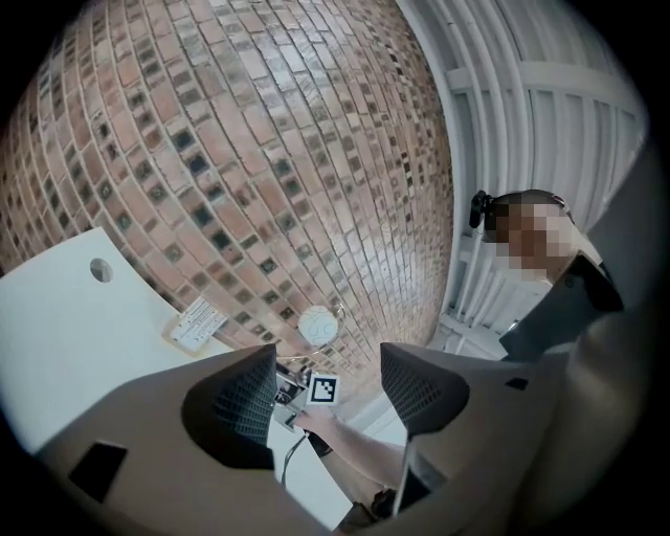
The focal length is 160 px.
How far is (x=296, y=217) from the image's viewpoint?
1.488ft

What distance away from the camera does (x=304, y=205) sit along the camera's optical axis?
452mm

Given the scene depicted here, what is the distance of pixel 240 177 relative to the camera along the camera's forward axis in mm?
335

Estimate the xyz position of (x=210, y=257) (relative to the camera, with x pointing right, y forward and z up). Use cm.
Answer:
(-31.7, 36.2, 1.9)

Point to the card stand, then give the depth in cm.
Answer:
(195, 322), 28.5 cm

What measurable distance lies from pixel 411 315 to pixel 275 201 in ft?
4.615

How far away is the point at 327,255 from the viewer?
562 millimetres

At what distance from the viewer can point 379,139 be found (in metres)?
0.497

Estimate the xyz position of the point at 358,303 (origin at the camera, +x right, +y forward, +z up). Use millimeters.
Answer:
(140, 767, -194)

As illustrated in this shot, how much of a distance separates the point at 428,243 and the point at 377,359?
1072 millimetres

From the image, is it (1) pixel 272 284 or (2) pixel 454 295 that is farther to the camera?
(2) pixel 454 295

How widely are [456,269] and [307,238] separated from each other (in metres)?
1.989

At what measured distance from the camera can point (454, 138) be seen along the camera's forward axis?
2.502 feet

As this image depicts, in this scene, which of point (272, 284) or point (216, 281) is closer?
point (216, 281)

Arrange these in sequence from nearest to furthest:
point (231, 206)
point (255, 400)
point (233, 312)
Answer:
1. point (255, 400)
2. point (231, 206)
3. point (233, 312)

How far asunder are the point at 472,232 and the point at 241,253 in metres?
2.272

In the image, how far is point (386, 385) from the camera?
0.086 meters

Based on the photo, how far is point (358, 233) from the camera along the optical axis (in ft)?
1.981
